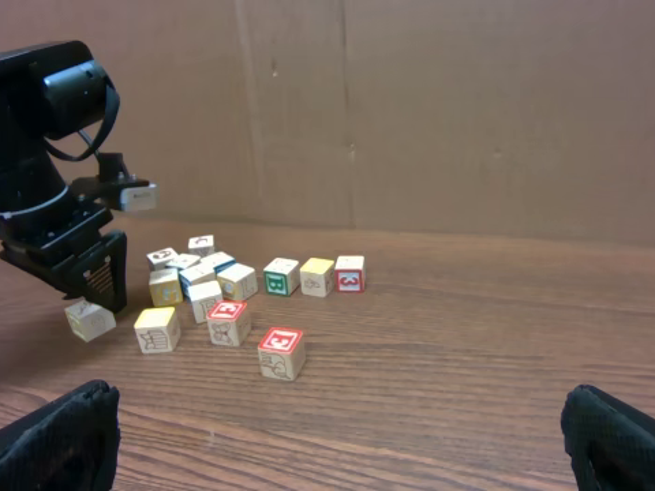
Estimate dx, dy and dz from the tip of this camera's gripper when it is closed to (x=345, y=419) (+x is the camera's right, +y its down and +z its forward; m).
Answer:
(0.009, 0.096, 0.237)

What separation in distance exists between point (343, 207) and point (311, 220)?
0.181ft

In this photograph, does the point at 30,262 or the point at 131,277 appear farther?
the point at 131,277

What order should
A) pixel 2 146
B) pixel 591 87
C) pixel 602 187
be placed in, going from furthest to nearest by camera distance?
pixel 602 187 → pixel 591 87 → pixel 2 146

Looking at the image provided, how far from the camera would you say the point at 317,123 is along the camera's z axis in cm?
60.3

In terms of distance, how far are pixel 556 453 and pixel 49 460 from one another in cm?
30.9

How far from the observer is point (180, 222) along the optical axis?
0.734 metres

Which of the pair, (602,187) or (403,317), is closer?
(403,317)

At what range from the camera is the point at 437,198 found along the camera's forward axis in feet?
1.958

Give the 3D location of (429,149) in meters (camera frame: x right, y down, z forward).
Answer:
(0.134, -0.126, 0.572)

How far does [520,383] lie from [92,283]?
0.378 metres

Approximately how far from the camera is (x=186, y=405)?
36.0cm

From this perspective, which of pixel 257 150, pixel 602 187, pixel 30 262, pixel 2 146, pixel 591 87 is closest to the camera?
pixel 2 146

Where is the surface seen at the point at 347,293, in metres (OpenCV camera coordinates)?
(0.023, 0.054, 0.493)

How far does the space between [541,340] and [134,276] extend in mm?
475

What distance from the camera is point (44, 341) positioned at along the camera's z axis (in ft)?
1.492

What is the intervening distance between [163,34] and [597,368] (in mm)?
652

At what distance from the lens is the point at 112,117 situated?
0.398 meters

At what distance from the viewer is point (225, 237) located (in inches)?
25.93

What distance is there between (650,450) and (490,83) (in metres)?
0.526

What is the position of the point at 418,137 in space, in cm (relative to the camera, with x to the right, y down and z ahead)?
(11.9, -14.1, 57.0)

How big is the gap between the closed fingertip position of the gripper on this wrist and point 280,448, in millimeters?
248

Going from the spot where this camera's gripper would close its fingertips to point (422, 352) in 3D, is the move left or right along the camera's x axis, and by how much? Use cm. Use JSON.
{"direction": "right", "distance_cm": 8.0}

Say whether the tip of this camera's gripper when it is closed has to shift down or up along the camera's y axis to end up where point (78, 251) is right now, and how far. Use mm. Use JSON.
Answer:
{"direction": "up", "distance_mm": 29}

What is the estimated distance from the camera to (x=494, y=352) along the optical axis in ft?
1.255

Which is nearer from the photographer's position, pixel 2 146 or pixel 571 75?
pixel 2 146

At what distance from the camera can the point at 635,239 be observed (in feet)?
1.771
